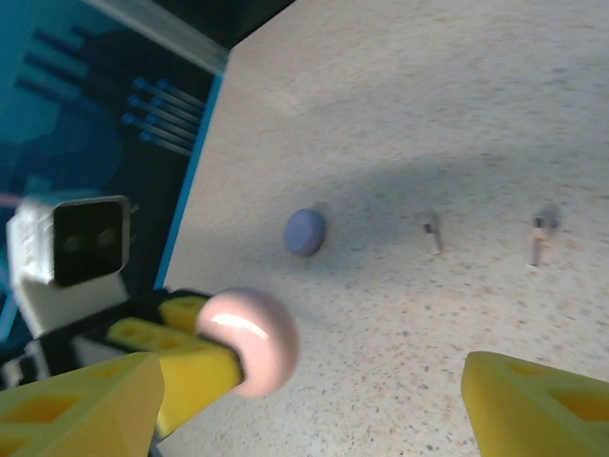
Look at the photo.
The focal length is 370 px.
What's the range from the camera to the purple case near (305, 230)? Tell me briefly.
From where the picture was taken, the purple case near (305, 230) is about 37.0 cm away.

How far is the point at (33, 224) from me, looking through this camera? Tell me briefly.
The camera sees the point at (33, 224) at a depth of 16.5 cm.

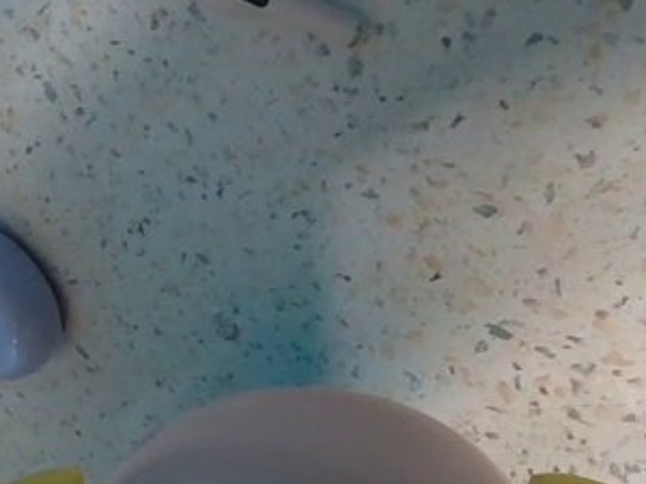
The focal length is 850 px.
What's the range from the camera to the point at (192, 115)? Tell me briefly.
From where the picture was taken, the point at (192, 115) is about 17.9 cm away.

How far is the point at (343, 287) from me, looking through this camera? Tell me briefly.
The camera sees the point at (343, 287) at a depth of 18.1 cm.

